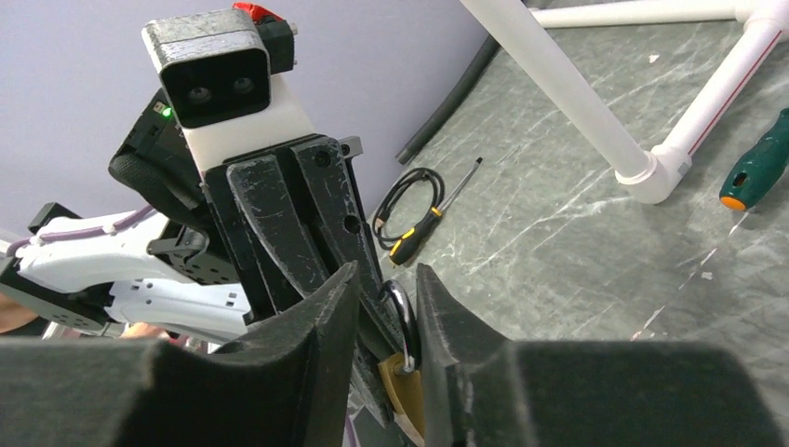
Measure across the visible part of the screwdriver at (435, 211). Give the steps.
True span ~ 19.8 cm
Edge pixels: (393, 261), (482, 158)
Span in pixels = sqrt((482 - 393)**2 + (261 - 158)**2) = 136 px
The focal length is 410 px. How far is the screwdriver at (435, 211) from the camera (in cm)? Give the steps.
Depth = focal length * true span / span in pixels = 410 * 19.8 / 136 = 59.7 cm
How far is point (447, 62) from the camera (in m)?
0.72
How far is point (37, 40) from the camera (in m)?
0.53
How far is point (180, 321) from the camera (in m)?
0.45
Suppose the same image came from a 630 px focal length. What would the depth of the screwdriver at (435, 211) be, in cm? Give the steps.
Depth = focal length * true span / span in pixels = 630 * 19.8 / 136 = 91.7 cm
